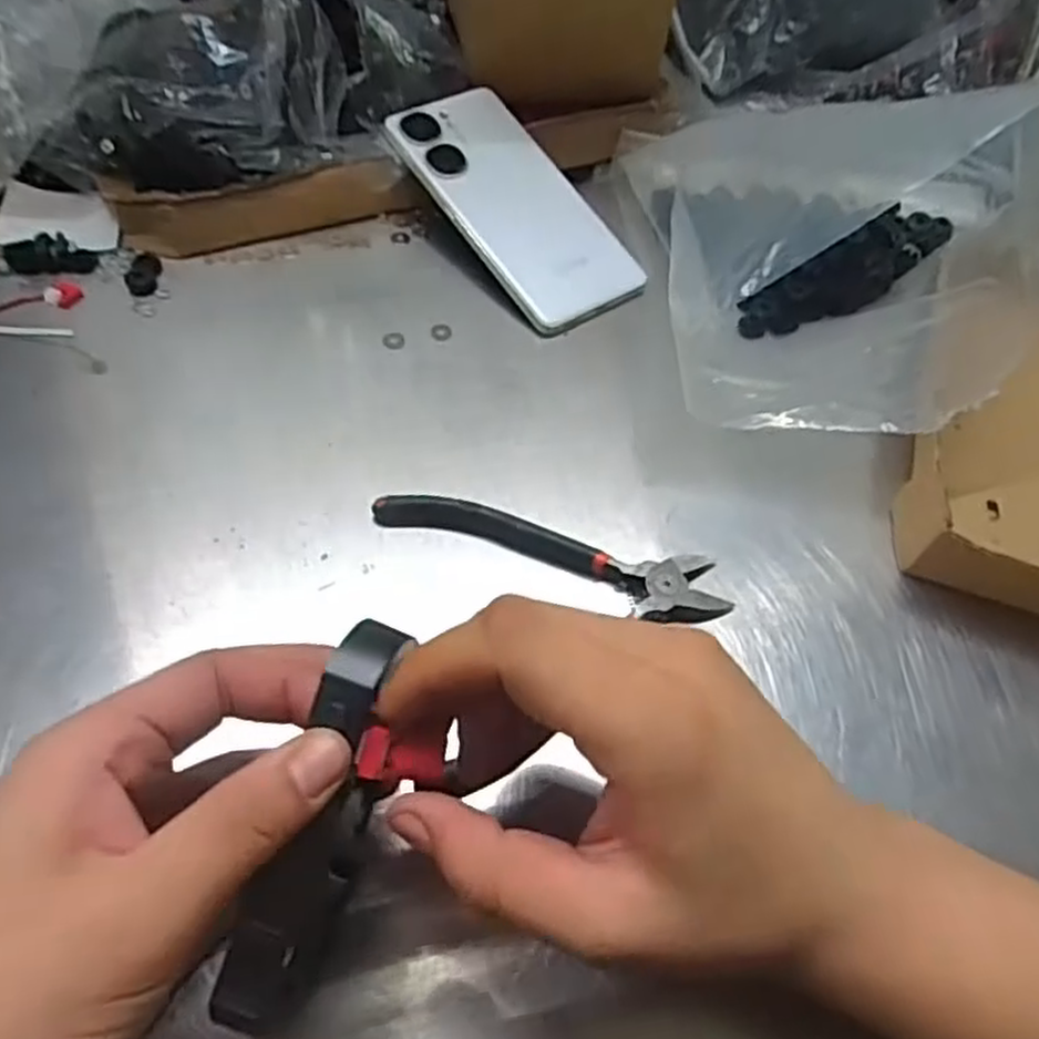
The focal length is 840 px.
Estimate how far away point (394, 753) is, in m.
0.222
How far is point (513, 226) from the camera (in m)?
0.464
